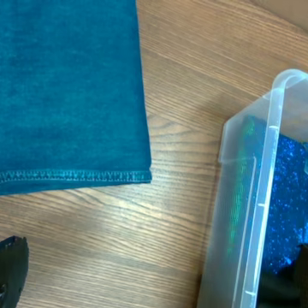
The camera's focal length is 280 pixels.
<question>If the end effector travels 540 mm straight along where it's pointed, does it stop short of the folded blue cloth at x=32, y=86?</question>
<answer>no</answer>
<question>gripper to the folded blue cloth at x=32, y=86: go left or go right?</question>
<answer>left</answer>
